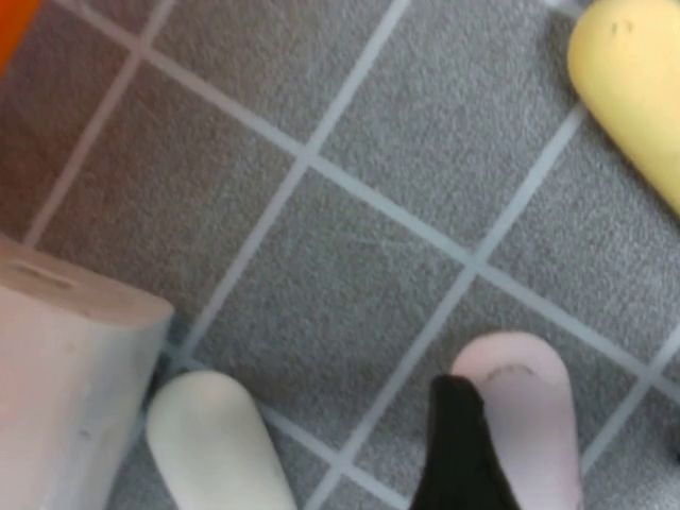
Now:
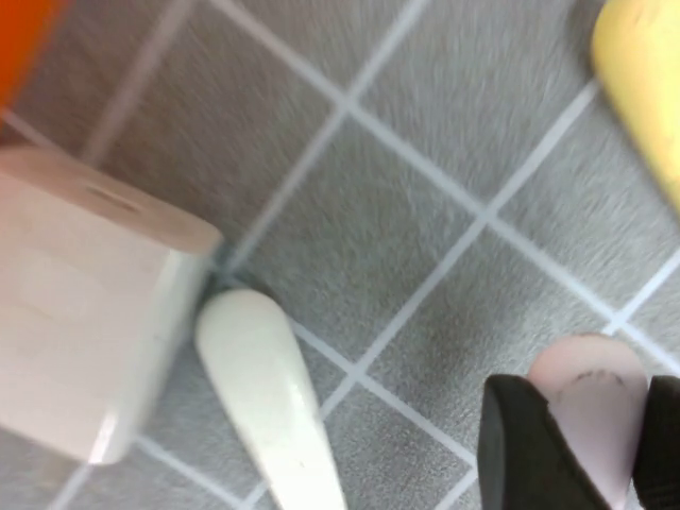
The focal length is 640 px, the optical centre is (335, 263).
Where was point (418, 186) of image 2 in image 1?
[394, 238]
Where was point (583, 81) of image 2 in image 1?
[566, 108]
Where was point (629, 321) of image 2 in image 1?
[664, 373]
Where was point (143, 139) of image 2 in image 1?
[90, 214]
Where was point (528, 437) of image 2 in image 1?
on the gripper
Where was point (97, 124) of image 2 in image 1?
[41, 203]
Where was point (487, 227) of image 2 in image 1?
[477, 277]
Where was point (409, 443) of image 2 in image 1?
out of view
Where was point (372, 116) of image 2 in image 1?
[335, 166]
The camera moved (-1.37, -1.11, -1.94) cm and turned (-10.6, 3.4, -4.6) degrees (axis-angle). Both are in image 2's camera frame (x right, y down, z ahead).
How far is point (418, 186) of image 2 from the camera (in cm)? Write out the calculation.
Same point in image 1: (394, 238)
Lens distortion: small
Without the rotation = (394, 238) rotated by (10.6, -3.4, 4.6) degrees = (363, 121)
Shift in y = 121 - 186 = -65 px
Pixels from centre = 121 - 263 = -142 px
Depth = (focal length * move down - pixels from centre * move ahead) / shift = (640 * (-1.11) - (-142) * (-1.94)) / (-65) = (-710.4 - 275.48) / (-65) = -985.88 / (-65) = 15.2 cm
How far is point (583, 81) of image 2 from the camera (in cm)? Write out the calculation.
Same point in image 1: (566, 108)
Lens distortion: small
Without the rotation = (566, 108) rotated by (10.6, -3.4, 4.6) degrees = (554, -1)
Shift in y = -1 - 81 = -82 px
Pixels from centre = -1 - 263 = -264 px
Depth = (focal length * move down - pixels from centre * move ahead) / shift = (640 * (-1.11) - (-264) * (-1.94)) / (-82) = (-710.4 - 512.16) / (-82) = -1222.56 / (-82) = 14.9 cm
